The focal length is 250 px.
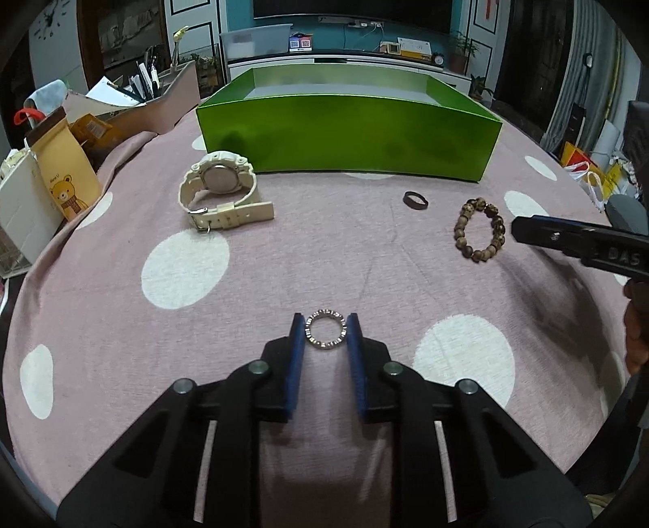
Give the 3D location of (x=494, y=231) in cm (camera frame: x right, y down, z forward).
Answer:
(14.5, -2.2, 17.6)

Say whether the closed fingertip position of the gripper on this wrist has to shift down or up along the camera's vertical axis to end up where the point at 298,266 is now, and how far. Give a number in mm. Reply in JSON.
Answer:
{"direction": "up", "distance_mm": 29}

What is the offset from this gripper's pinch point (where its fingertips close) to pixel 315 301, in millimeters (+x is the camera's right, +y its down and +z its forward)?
(-5, -10, 11)

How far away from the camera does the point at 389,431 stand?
0.096 m

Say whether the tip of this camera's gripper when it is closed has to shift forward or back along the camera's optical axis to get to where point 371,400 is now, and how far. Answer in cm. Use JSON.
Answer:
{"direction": "back", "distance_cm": 6.3}

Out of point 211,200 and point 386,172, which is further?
point 386,172

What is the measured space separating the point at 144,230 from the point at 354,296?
0.185 metres

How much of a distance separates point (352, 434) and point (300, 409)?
0.091ft

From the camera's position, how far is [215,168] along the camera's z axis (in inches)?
6.85

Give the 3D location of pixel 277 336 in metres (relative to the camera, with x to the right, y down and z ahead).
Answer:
(-0.025, 0.042, 0.128)

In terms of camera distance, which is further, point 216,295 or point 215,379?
point 216,295

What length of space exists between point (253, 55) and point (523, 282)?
192.1 centimetres

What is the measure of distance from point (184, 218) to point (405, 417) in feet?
0.669

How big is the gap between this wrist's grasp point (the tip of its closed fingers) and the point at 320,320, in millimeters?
4

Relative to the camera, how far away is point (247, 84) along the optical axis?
0.907ft

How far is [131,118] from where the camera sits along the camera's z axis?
10.40 inches

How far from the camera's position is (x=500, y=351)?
0.383 feet

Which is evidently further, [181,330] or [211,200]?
[211,200]

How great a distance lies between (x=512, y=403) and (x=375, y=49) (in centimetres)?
238.7

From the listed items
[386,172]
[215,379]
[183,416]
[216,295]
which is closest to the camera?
[183,416]

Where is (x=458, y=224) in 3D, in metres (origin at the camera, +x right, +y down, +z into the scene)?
(0.106, -0.026, 0.175)

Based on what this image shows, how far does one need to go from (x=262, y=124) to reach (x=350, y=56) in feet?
5.953

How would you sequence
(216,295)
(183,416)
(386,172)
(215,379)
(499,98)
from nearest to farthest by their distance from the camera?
1. (183,416)
2. (215,379)
3. (216,295)
4. (386,172)
5. (499,98)

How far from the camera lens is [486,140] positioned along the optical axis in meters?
0.182

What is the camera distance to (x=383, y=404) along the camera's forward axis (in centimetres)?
6.6

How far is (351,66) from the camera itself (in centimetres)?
28.9

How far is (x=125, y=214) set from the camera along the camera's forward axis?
0.626 ft
